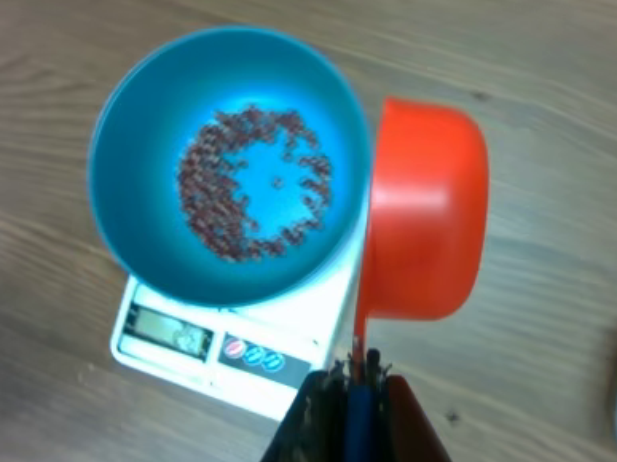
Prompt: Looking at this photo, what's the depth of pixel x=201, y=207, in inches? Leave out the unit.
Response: 14.5

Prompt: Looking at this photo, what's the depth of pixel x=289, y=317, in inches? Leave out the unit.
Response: 14.5

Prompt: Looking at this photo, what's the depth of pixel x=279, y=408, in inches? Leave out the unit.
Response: 14.6

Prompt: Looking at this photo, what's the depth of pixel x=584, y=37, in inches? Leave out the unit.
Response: 14.8

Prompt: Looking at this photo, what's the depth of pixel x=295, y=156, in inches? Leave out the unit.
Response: 14.3

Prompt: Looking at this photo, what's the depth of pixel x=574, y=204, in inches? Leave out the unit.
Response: 14.3

